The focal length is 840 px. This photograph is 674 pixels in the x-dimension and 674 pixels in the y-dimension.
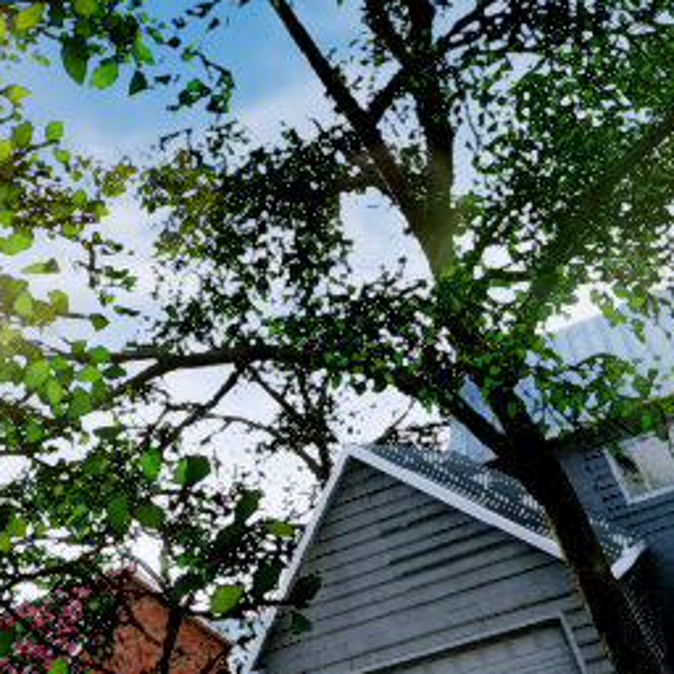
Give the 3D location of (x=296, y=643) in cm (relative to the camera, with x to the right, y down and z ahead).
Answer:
(-85, 549, 1663)

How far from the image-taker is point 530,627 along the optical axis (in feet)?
50.0

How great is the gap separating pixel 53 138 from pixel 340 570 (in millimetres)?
13448

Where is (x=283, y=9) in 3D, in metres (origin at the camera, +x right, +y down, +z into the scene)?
(-0.67, -4.04, 9.79)

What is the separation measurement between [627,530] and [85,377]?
20205 millimetres

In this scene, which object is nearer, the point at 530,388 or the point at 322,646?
the point at 322,646

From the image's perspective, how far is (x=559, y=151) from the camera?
1156 centimetres

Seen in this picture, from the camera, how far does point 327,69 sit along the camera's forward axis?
34.3 ft

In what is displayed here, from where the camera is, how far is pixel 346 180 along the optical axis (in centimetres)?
1274

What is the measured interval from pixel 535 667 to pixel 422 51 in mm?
10389

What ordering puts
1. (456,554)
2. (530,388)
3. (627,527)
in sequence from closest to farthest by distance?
(456,554), (627,527), (530,388)

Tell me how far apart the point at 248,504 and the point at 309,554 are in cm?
1370

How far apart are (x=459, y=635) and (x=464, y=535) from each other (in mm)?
1606

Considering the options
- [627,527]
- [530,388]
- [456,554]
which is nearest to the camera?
[456,554]

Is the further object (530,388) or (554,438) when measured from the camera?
(530,388)

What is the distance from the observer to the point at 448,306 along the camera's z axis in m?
7.68

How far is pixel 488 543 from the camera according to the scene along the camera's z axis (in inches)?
612

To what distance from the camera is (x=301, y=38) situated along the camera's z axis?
10087 mm

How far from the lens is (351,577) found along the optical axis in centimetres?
1639

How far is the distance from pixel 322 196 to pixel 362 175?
1.04m

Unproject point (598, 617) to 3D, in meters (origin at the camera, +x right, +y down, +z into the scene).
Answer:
(2.89, 3.04, 10.44)

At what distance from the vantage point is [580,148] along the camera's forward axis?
11209mm
